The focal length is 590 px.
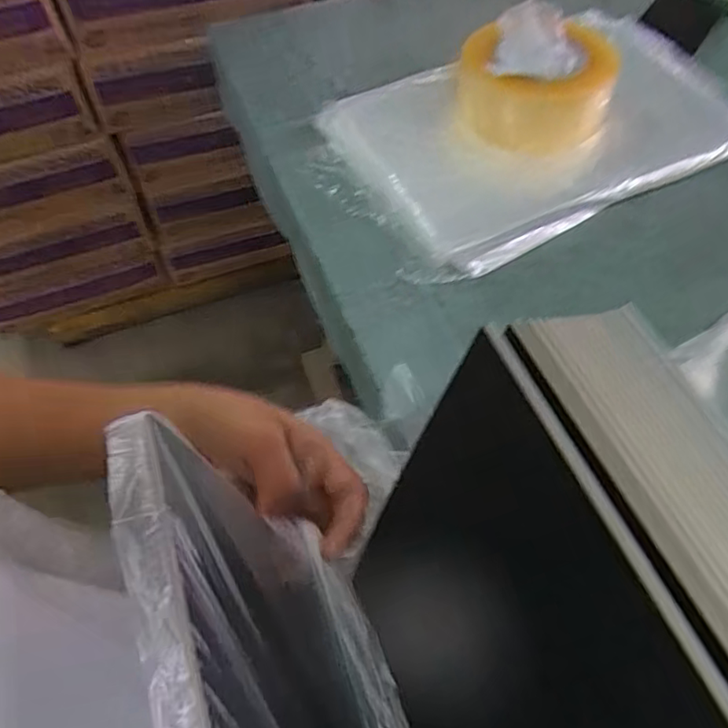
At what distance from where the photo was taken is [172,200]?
1.328 metres

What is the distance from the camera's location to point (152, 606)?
128 millimetres

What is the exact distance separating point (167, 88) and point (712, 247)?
1035 millimetres

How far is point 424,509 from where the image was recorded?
1.076 feet

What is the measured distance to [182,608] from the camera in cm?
13.0

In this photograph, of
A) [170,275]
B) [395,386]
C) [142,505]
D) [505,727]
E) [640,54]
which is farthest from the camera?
[170,275]

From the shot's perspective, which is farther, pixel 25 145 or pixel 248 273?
pixel 248 273

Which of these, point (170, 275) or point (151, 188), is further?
point (170, 275)

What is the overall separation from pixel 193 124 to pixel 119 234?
32.9cm

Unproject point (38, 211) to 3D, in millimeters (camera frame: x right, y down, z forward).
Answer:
(-695, -324, 1295)

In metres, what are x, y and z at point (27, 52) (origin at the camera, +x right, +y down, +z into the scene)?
(-0.595, -0.551, 1.081)

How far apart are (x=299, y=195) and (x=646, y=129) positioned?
0.321m

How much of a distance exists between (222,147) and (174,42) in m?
0.212

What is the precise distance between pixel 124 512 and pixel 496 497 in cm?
23.2

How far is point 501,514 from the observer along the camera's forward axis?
32.9 cm

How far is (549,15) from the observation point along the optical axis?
523mm

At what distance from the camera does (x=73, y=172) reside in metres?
1.245

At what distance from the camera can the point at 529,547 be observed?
1.084 feet

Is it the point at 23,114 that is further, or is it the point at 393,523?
the point at 23,114

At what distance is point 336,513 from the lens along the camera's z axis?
0.300m

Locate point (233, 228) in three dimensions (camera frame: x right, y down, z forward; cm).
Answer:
(-29.4, -30.7, 136.3)

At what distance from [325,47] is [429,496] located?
0.585 meters

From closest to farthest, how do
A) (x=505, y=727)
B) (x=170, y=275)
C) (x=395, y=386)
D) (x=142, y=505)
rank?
(x=142, y=505) → (x=505, y=727) → (x=395, y=386) → (x=170, y=275)
